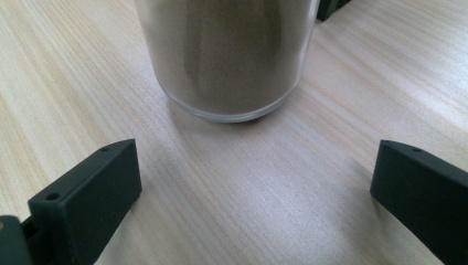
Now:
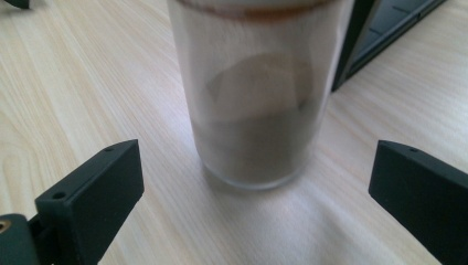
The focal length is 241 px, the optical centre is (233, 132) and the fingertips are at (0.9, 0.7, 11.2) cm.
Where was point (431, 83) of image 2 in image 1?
[431, 12]
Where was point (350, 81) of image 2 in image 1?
[341, 10]
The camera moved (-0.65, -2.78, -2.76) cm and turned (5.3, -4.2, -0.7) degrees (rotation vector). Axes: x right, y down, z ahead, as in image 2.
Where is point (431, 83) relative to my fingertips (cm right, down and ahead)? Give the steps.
In image 1: (431, 12)
Lens distortion: small
With the camera's turn undone = (431, 12) rotated by (-5.3, 4.2, 0.7) degrees = (455, 34)
Disparity in y = 34 - 83 = -49 px
Pixels from centre = 34 - 132 = -98 px
Depth = (focal length × move down - pixels from centre × move ahead) / disparity = (241 × (-2.78) - (-98) × (-2.76)) / (-49) = (-669.98 - 270.48) / (-49) = -940.46 / (-49) = 19.2 cm
Right of the camera = (x - centre x) × depth / focal length = (431 - 233) × 19.2 / 241 = 15.8 cm
Down from the camera = (y - centre y) × depth / focal length = (83 - 132) × 19.2 / 241 = -3.9 cm
From the fingertips = (right, down, depth) - fingertips = (15.8, -3.9, 19.2) - (0.9, 0.7, 11.2) = (14.9, -4.6, 8.0) cm
Is that point where the fingertips would close? no
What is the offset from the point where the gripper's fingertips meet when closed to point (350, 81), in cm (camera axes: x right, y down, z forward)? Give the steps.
In image 1: (341, 10)
Lens distortion: small
With the camera's turn undone = (341, 10) rotated by (-5.3, 4.2, 0.7) degrees = (359, 34)
Disparity in y = 34 - 81 = -47 px
Pixels from centre = 34 - 132 = -98 px
Depth = (focal length × move down - pixels from centre × move ahead) / disparity = (241 × (-2.78) - (-98) × (-2.76)) / (-47) = (-669.98 - 270.48) / (-47) = -940.46 / (-47) = 20.0 cm
Right of the camera = (x - centre x) × depth / focal length = (350 - 233) × 20.0 / 241 = 9.7 cm
Down from the camera = (y - centre y) × depth / focal length = (81 - 132) × 20.0 / 241 = -4.2 cm
From the fingertips = (right, down, depth) - fingertips = (9.7, -4.2, 20.0) - (0.9, 0.7, 11.2) = (8.8, -4.9, 8.8) cm
Is that point where the fingertips would close? no
